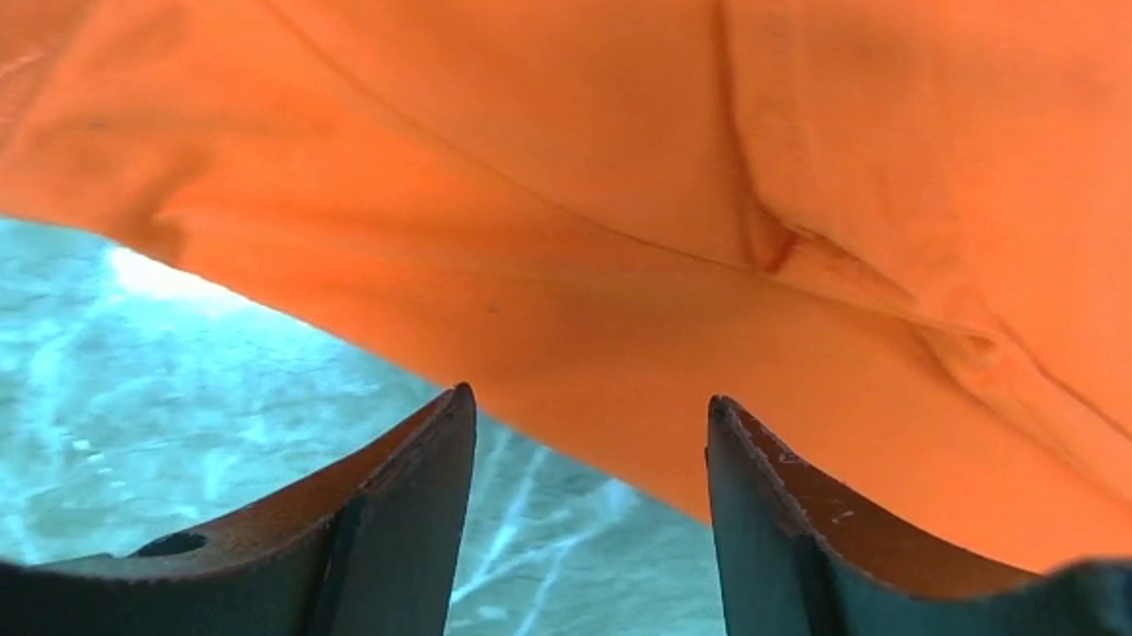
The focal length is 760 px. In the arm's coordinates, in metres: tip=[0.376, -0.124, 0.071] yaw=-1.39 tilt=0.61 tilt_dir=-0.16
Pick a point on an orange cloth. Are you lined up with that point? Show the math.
Orange cloth: pixel (852, 141)
Where the gripper would land if lowered vertically: (551, 323)
Error right in the picture ≈ 0.079 m
Error up in the picture ≈ 0.047 m
Picture right, in the arm's axes = (cos(yaw), sin(yaw)) = (cos(-1.39), sin(-1.39)) = (0.180, -0.984)
Picture up, in the arm's axes = (-sin(yaw), cos(yaw)) = (0.984, 0.180)
Move = error right × picture right + error up × picture up = 0.079 × (0.180, -0.984) + 0.047 × (0.984, 0.180) = (0.060, -0.069) m
New position = tip + move = (0.376, -0.124) + (0.060, -0.069) = (0.436, -0.193) m
Length of the move = √(0.060² + (-0.069)²) = 0.091 m
Lined up (within 0.02 m)? 0.091 ≥ 0.02, so no
